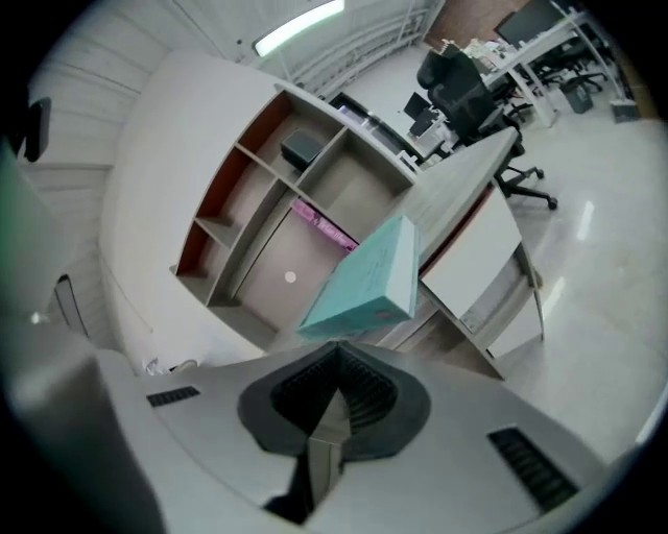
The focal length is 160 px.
Camera-to-pixel [222, 340] range?
a) 220.4 cm
b) 44.8 cm
c) 76.2 cm
d) 129.6 cm
Answer: c
Guess how far pixel [406, 135] is from the lens.
a) 250.0 cm
b) 159.5 cm
Answer: a
Distance between pixel [334, 179] and pixel [260, 332] please
a) 15.7 cm
b) 34.1 cm
c) 74.0 cm
d) 7.2 cm
Answer: c
depth of pixel [350, 235]
a) 47.5 cm
b) 190.2 cm
c) 23.8 cm
d) 95.1 cm
Answer: a
Of the two, pixel [260, 332] and pixel [384, 121], which is closest to the camera?
a) pixel [260, 332]
b) pixel [384, 121]
Answer: a
How far from pixel [406, 135] is pixel [384, 121]?
a) 16.3 cm
b) 29.0 cm
c) 51.6 cm
Answer: c
Check whether the distance from the camera to pixel [224, 272] exceeds 100 cm.
a) No
b) Yes
Answer: a
Quick one: depth of pixel [334, 179]?
a) 254.4 cm
b) 55.4 cm
c) 118.7 cm
Answer: b
